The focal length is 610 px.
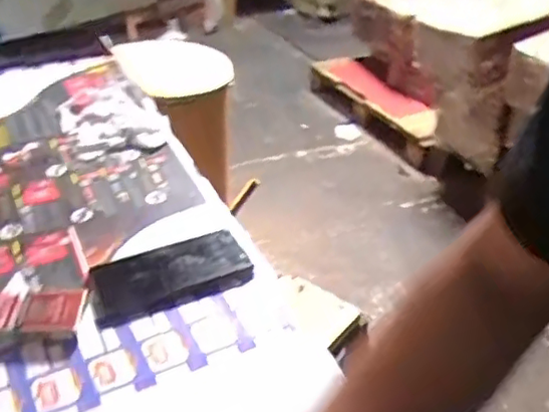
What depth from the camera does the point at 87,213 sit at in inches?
28.56

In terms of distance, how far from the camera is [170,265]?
0.633 metres

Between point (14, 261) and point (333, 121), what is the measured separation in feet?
7.591

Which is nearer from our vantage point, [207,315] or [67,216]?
[207,315]

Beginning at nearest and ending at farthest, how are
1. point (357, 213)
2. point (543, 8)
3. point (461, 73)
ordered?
point (461, 73) → point (357, 213) → point (543, 8)

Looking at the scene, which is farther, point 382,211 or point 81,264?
point 382,211

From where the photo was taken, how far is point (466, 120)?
6.562ft

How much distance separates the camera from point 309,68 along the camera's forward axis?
284.3 centimetres

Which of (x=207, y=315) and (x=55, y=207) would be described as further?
(x=55, y=207)

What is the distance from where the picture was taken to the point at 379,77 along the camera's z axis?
8.432ft

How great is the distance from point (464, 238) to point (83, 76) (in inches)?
29.35

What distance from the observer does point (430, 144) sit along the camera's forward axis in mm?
2219

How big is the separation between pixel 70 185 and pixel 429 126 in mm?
1710

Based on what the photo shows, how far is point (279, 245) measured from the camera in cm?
179.0

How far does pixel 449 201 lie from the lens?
6.939 feet

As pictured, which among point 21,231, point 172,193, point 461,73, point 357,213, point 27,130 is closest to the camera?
point 21,231

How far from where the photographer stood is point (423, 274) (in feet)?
1.408

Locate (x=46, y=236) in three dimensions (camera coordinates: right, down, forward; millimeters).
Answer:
(-254, 34, 681)

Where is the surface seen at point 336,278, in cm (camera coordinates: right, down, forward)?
(18.4, 21.5, 180.1)

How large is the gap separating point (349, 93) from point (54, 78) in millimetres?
1648

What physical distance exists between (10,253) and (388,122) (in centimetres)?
187.5

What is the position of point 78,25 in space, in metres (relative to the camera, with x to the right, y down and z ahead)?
(-0.345, -0.317, 1.075)

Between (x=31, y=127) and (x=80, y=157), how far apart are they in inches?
5.08
